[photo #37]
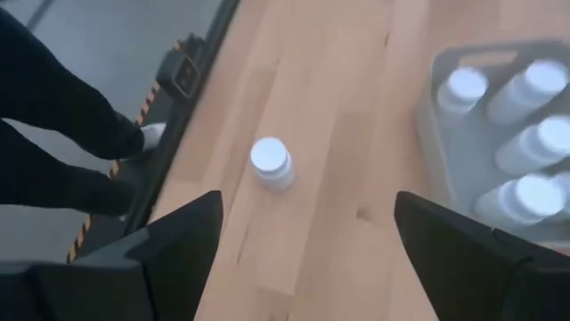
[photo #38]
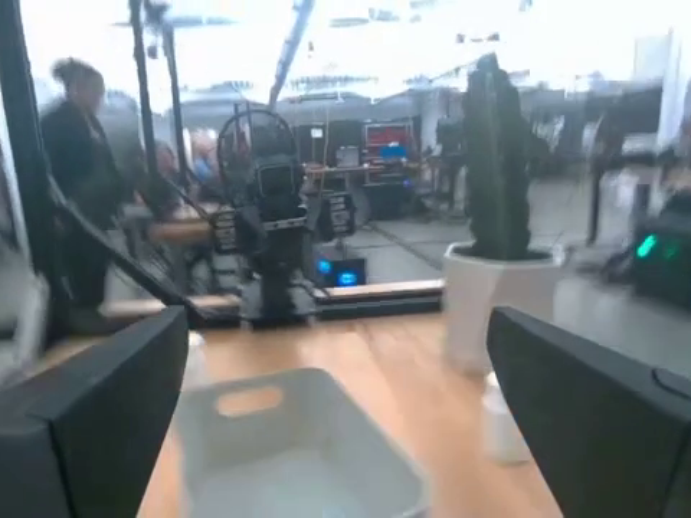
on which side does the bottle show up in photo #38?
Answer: right
